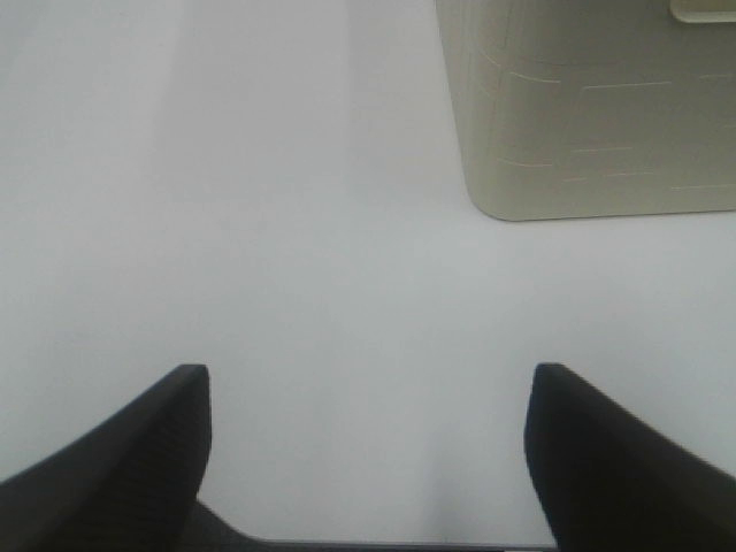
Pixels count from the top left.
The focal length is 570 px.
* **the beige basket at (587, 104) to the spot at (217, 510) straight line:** 11.6in.
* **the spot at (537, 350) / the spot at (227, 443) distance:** 7.5in.
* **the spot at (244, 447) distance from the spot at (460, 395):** 5.0in.
